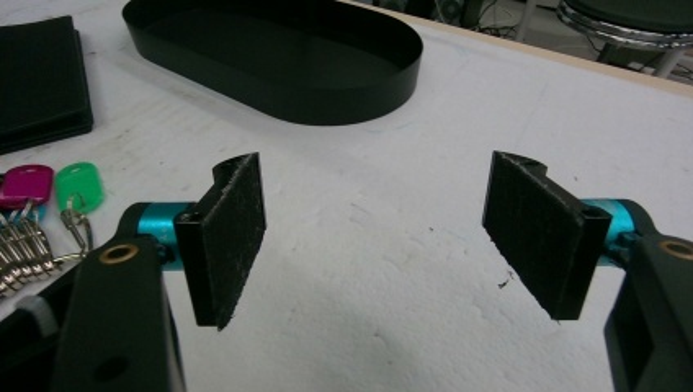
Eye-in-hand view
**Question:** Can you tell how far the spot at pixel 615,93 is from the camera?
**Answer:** 11.7 inches.

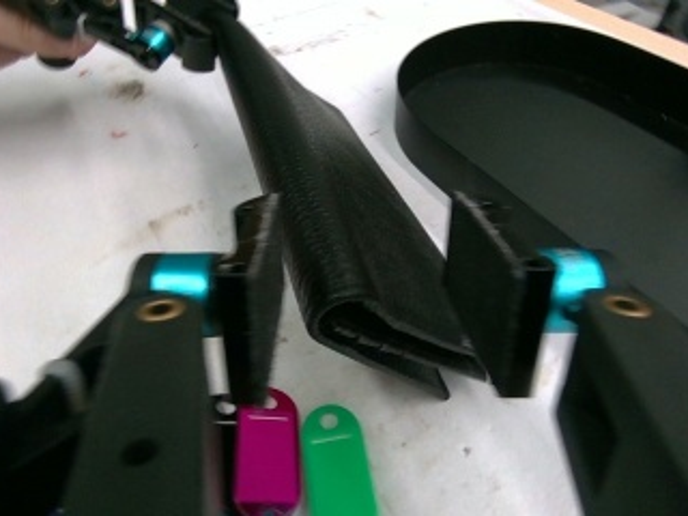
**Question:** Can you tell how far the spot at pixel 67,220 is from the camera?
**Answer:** 9.0 inches.

